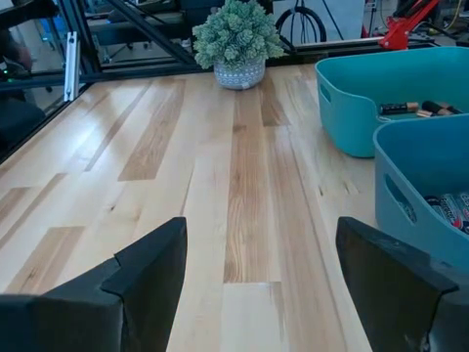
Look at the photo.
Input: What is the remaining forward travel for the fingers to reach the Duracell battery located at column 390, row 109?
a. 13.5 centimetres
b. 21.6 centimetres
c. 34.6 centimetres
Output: c. 34.6 centimetres
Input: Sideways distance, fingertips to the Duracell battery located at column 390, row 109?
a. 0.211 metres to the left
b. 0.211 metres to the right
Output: b. 0.211 metres to the right
